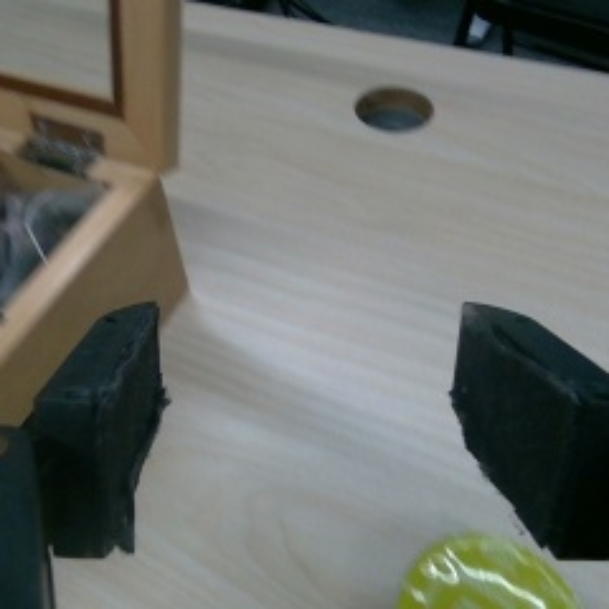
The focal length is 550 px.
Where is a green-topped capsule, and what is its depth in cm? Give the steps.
Location: (483, 574)
Endpoints: (409, 570), (554, 570)
Apparent span = 554 − 409 = 145 px
Actual span ≈ 4.1 cm
Depth = focal length × actual span ÷ apparent span = 550 × 4.1 ÷ 145 = 15.6 cm
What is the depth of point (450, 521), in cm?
20.2
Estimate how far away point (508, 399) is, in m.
0.08
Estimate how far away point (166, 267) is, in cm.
24.5
